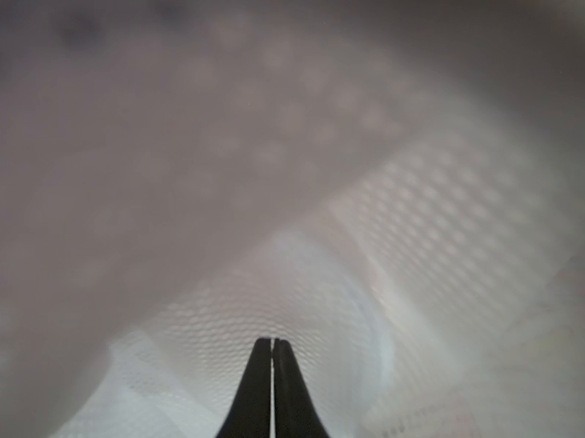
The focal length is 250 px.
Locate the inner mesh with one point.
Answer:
[223,311]

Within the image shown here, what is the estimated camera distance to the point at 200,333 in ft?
0.440

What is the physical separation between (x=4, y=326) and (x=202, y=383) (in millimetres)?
104

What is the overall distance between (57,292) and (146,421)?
106 millimetres

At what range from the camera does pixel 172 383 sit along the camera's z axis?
0.138 m

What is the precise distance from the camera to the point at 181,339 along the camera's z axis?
0.423ft

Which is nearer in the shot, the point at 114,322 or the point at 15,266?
the point at 15,266

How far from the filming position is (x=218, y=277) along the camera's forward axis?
0.122 m

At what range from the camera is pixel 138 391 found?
0.128m

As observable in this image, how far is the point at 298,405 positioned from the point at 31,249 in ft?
0.323

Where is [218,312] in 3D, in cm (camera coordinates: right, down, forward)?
(-4.1, 4.9, 13.4)

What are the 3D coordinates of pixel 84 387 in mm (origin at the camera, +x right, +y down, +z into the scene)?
(-101, 76, 110)

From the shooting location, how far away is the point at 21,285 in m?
0.080

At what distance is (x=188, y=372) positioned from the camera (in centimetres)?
14.2

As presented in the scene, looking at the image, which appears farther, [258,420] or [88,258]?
[88,258]

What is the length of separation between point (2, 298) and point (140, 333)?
52 millimetres

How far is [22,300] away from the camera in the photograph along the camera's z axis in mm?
82

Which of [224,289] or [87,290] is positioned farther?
[224,289]
